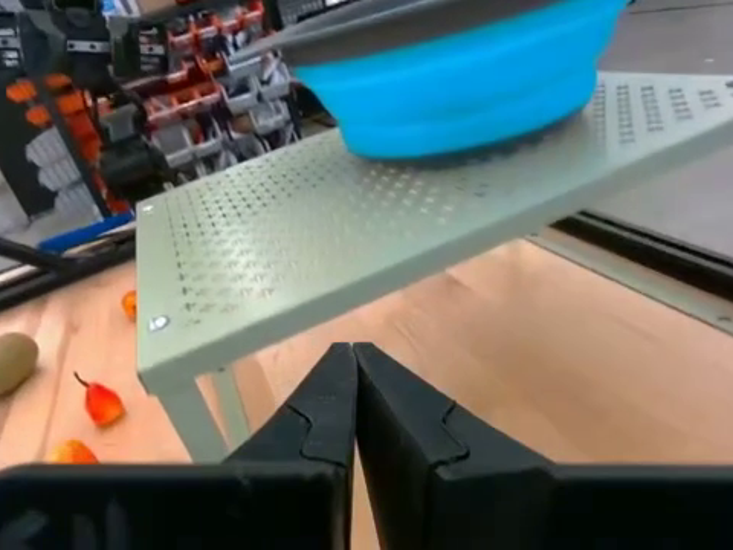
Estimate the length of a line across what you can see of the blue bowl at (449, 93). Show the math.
Real size ≈ 12.9 cm
Edge pixels: (336, 119), (600, 54)
Size in pixels = √((600 − 336)² + (119 − 54)²) = 272 px
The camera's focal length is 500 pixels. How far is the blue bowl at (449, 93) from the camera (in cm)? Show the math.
Distance = focal length × real size / size in pixels = 500 × 12.9 / 272 = 23.7 cm
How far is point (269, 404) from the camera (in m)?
0.37
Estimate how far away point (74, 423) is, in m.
0.42
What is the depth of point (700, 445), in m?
0.25
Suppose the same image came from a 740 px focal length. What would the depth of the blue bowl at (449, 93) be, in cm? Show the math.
Distance = focal length × real size / size in pixels = 740 × 12.9 / 272 = 35.1 cm
